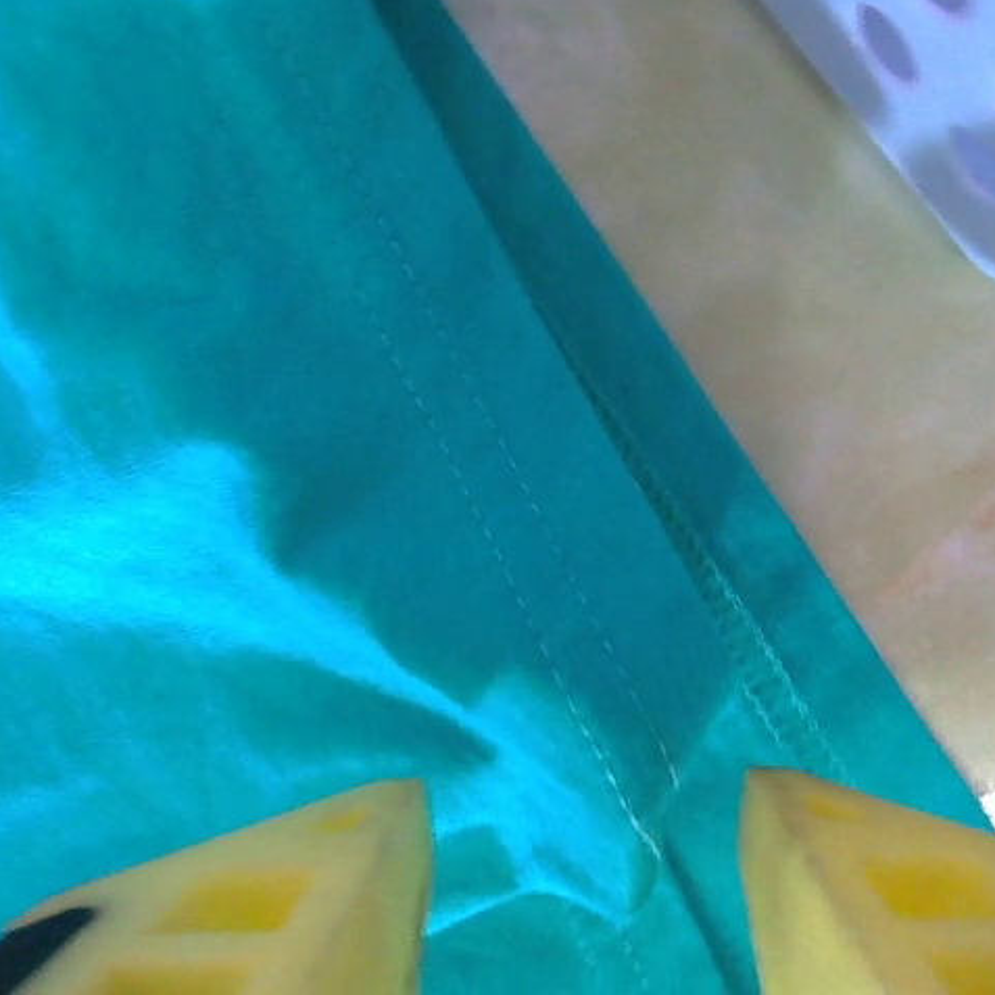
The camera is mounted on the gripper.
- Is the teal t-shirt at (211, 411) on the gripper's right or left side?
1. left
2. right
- 1.
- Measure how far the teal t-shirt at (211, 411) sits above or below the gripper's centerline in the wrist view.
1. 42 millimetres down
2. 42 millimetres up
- 2.
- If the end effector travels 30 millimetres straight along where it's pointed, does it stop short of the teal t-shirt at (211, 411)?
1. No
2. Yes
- 1.
